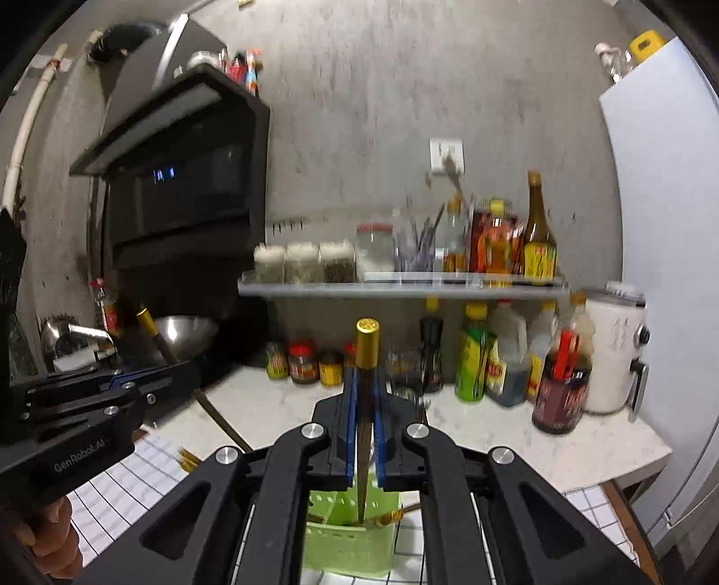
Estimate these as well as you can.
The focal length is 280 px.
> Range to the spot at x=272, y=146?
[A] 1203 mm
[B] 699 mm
B
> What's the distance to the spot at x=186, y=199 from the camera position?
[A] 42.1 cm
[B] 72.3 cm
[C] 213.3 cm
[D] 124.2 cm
B
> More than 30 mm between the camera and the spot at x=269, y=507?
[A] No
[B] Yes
B
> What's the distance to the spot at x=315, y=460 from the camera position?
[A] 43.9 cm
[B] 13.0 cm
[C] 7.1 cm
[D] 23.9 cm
C
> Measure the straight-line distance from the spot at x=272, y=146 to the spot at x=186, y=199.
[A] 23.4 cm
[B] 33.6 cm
B
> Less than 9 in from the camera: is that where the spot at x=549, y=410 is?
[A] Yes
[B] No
B
